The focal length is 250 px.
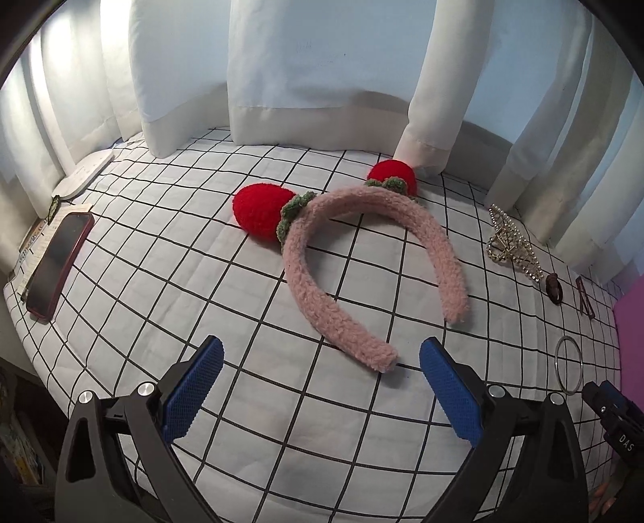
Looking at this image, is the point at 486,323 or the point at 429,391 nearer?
the point at 429,391

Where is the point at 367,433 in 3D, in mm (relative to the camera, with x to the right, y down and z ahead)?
(30, 109, 136)

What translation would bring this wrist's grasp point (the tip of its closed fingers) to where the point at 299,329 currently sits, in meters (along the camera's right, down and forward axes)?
(-0.016, 0.009, 0.045)

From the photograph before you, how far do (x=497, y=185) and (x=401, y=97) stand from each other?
0.167 m

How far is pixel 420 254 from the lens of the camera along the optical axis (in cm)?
22.0

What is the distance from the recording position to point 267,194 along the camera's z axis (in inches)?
7.94

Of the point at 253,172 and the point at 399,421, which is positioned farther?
the point at 253,172

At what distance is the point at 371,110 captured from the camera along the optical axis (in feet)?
0.886

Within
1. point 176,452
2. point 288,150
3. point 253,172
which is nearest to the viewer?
point 176,452

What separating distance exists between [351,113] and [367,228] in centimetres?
16.7

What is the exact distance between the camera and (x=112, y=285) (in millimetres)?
178

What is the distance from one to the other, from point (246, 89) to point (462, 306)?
325 mm

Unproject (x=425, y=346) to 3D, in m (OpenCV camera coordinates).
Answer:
(0.049, 0.037, 0.106)

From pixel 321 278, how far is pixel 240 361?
0.297ft

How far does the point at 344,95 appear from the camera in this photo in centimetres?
24.9

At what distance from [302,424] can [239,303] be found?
10.2cm

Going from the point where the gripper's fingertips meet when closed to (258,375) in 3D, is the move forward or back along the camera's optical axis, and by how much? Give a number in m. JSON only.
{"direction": "forward", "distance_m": 0.024}

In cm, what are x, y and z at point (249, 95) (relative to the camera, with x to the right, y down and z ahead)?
(-8.9, -21.3, 23.8)

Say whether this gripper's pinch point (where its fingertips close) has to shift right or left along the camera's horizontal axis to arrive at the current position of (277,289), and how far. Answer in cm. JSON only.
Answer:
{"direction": "left", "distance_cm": 3.5}

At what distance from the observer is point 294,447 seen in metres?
0.129

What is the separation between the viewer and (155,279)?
18.7 centimetres

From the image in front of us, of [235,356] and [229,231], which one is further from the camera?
[229,231]

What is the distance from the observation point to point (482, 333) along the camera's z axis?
0.584ft

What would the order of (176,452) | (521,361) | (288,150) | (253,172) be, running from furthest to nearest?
1. (288,150)
2. (253,172)
3. (521,361)
4. (176,452)

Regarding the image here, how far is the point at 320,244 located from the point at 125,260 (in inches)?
7.98

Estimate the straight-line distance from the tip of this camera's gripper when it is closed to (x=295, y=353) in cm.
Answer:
4.6

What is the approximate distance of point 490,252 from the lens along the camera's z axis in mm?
225
